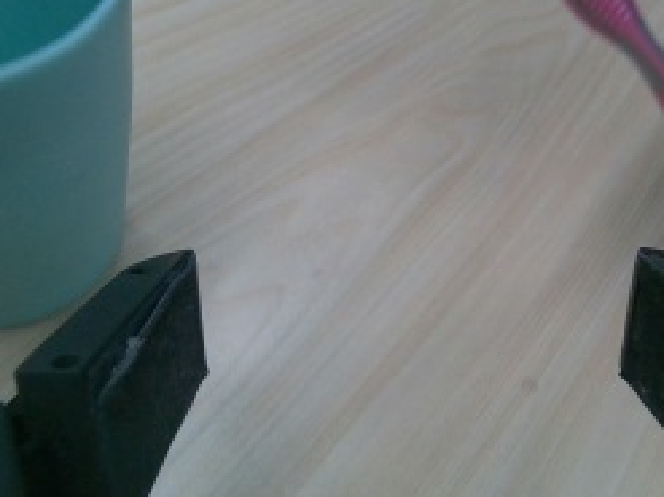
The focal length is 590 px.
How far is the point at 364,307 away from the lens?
206 mm

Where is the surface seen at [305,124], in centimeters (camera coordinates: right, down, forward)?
(-1.1, -5.2, 24.5)

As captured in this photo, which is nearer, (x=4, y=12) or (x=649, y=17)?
(x=4, y=12)

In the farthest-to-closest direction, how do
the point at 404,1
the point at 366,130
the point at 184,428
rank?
the point at 404,1, the point at 366,130, the point at 184,428

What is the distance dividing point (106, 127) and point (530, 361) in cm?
16.1

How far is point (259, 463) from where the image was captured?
0.564 feet

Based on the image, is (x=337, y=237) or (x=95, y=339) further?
(x=337, y=237)

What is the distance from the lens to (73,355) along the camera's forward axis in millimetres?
67

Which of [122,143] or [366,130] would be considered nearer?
[122,143]

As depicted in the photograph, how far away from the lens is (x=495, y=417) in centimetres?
19.6

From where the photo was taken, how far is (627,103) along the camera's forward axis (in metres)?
0.307

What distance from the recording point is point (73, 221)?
5.69 inches

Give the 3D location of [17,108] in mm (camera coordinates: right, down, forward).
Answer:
(-54, -24, 102)

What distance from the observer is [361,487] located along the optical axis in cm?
17.5

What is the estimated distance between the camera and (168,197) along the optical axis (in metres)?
0.211

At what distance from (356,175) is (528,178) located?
8.2cm

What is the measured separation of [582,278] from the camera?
0.237 meters

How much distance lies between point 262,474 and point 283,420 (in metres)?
0.017

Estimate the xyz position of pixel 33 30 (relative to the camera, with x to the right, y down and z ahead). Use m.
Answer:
(-0.083, -0.061, 0.166)

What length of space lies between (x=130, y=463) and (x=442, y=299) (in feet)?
0.512

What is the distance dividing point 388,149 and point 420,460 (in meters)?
0.128

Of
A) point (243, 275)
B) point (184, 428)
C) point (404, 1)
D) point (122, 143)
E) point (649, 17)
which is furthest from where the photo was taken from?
point (649, 17)

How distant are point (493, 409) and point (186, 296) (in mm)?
138
